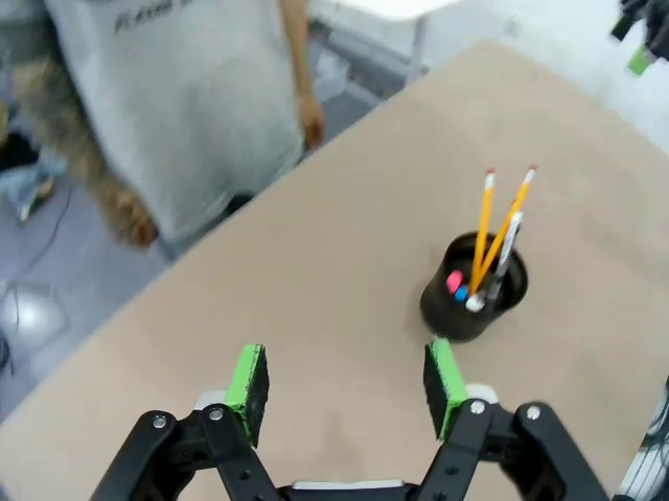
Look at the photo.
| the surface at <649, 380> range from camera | 34.6 centimeters |
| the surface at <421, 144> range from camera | 51.8 centimeters |
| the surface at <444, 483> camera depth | 7.3 centimeters |
